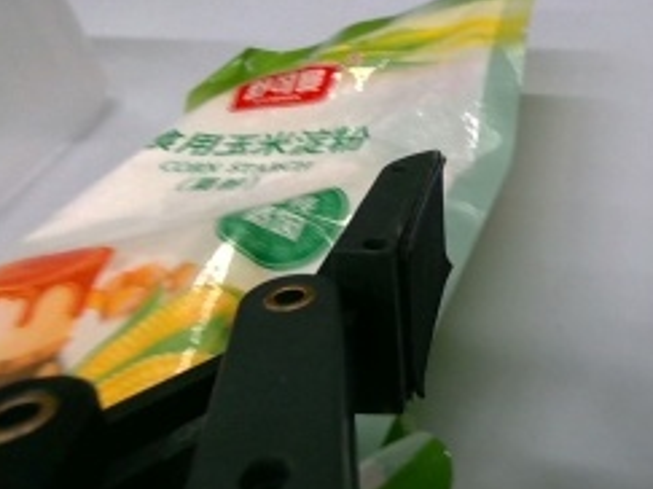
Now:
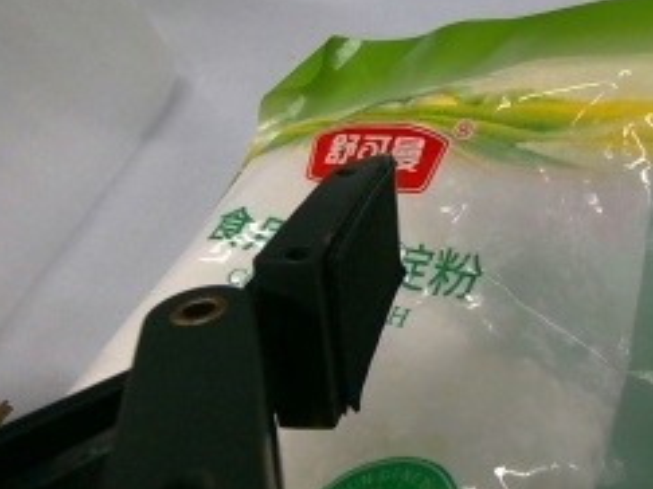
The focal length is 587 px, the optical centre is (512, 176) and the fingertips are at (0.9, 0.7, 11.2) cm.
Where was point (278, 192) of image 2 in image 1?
[207, 120]
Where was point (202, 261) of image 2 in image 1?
[140, 160]
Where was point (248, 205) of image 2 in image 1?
[181, 128]
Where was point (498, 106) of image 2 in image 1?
[379, 39]
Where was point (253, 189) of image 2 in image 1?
[188, 121]
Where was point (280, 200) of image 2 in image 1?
[210, 124]
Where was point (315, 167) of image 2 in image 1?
[238, 104]
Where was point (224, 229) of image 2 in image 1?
[159, 142]
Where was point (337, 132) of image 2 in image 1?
[255, 82]
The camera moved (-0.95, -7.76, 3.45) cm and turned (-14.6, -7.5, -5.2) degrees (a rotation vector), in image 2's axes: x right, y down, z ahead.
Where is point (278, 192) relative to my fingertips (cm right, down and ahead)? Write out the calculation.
In image 1: (207, 120)
Lens distortion: small
With the camera's turn undone = (207, 120) rotated by (14.6, 7.5, 5.2) degrees = (296, -55)
Parallax in y = -55 − 192 = -247 px
Pixels from centre = -55 − 176 = -231 px
Depth = (focal length × move down − pixels from centre × move ahead) ÷ parallax = (587 × (-7.76) − (-231) × 3.45) ÷ (-247) = (-4555.12 − (-796.95)) ÷ (-247) = -3758.17 ÷ (-247) = 15.2 cm
Right of the camera = (x − centre x) × depth ÷ focal length = (278 − 512) × 15.2 ÷ 587 = -6.1 cm
Down from the camera = (y − centre y) × depth ÷ focal length = (192 − 176) × 15.2 ÷ 587 = 0.4 cm
Offset = (right, down, depth) − fingertips = (-6.1, 0.4, 15.2) − (0.9, 0.7, 11.2) = (-7.0, -0.3, 4.0) cm
Would closing now pinch that exact spot? no
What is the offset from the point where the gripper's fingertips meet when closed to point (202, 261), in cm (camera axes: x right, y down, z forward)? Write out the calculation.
In image 1: (140, 160)
Lens distortion: small
With the camera's turn undone = (140, 160) rotated by (14.6, 7.5, 5.2) degrees = (236, -18)
Parallax in y = -18 − 261 = -279 px
Pixels from centre = -18 − 176 = -194 px
Depth = (focal length × move down − pixels from centre × move ahead) ÷ parallax = (587 × (-7.76) − (-194) × 3.45) ÷ (-279) = (-4555.12 − (-669.3)) ÷ (-279) = -3885.82 ÷ (-279) = 13.9 cm
Right of the camera = (x − centre x) × depth ÷ focal length = (202 − 512) × 13.9 ÷ 587 = -7.3 cm
Down from the camera = (y − centre y) × depth ÷ focal length = (261 − 176) × 13.9 ÷ 587 = 2.0 cm
Offset = (right, down, depth) − fingertips = (-7.3, 2.0, 13.9) − (0.9, 0.7, 11.2) = (-8.2, 1.3, 2.7) cm
Would closing now pinch that exact spot? no
